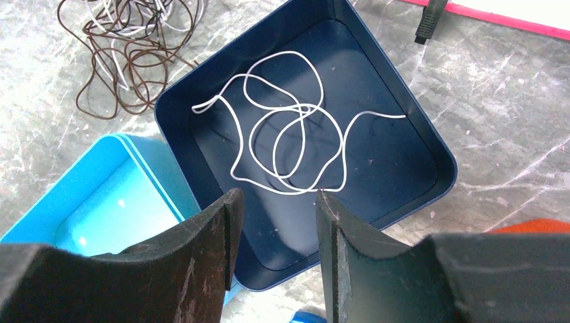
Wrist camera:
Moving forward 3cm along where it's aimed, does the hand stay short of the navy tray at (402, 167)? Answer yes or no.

yes

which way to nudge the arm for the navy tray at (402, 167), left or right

right

